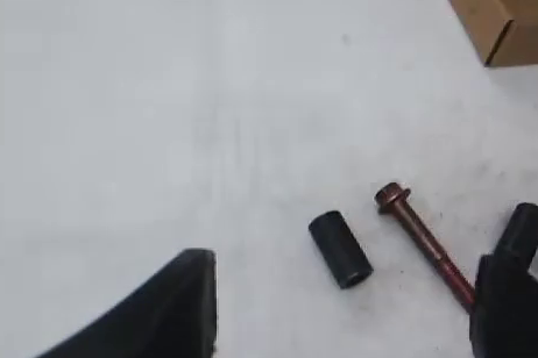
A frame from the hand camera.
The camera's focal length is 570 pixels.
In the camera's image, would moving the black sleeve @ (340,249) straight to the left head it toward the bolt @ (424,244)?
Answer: no
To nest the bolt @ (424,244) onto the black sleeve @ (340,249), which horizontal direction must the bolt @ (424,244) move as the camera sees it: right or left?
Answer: left
